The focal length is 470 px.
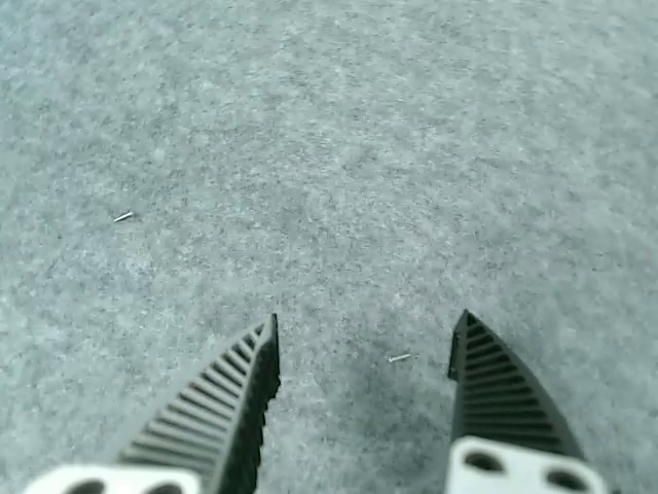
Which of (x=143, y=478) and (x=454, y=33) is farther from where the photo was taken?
(x=454, y=33)

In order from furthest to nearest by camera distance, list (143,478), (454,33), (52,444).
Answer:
1. (454,33)
2. (52,444)
3. (143,478)

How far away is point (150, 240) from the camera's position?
16.6 cm

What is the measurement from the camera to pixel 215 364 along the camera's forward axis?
10.2 cm

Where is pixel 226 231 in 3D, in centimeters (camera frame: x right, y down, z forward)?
(-3.4, -0.5, 16.9)

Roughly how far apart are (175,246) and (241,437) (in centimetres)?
9.4

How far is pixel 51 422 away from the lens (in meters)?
0.148

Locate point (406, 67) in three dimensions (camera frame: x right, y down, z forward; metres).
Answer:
(0.036, -0.074, 0.195)

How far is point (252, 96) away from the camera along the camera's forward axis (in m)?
0.185

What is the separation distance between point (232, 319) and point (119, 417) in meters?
0.046

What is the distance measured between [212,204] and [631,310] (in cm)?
15.6

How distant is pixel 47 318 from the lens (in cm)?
15.7

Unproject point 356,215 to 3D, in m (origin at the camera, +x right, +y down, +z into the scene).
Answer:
(0.013, -0.011, 0.173)

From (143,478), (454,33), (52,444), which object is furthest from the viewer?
(454,33)

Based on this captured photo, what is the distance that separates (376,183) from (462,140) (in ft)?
0.129

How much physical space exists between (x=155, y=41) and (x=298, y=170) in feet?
0.262

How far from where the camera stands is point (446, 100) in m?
0.190

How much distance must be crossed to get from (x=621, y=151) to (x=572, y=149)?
0.060 feet

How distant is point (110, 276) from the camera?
16.2 centimetres

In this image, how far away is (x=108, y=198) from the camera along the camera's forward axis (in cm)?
16.9

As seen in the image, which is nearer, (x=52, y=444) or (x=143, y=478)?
(x=143, y=478)

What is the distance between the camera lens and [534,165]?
18.0 cm

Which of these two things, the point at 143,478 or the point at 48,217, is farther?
the point at 48,217
